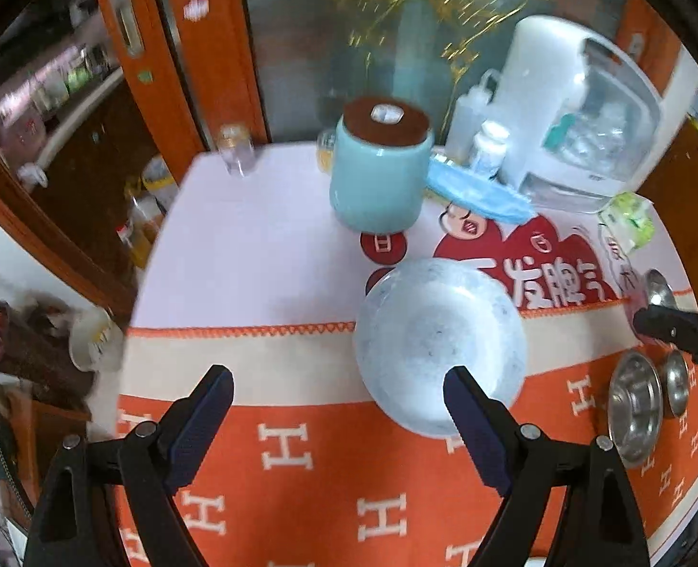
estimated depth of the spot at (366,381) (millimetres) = 246
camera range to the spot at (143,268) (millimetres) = 1148
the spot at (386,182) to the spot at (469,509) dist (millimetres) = 325
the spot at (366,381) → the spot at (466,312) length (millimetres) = 128
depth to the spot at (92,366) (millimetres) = 824
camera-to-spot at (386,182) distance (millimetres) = 252
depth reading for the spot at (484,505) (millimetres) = 207
